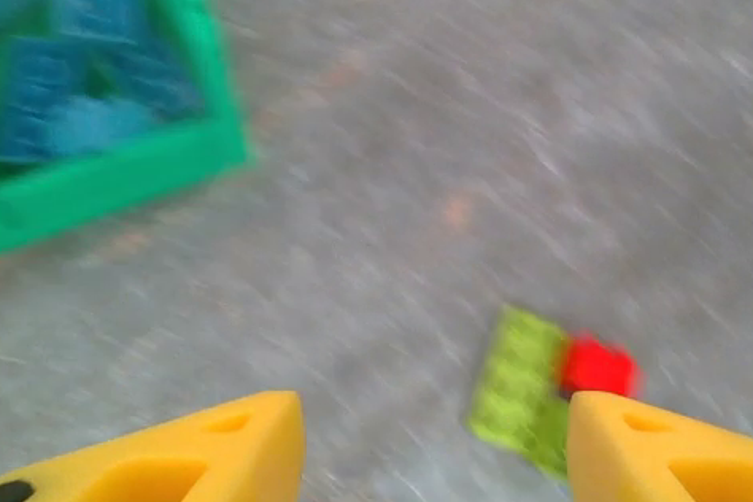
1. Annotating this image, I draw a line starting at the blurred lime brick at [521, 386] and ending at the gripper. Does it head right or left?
left
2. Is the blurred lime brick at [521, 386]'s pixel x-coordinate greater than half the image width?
yes
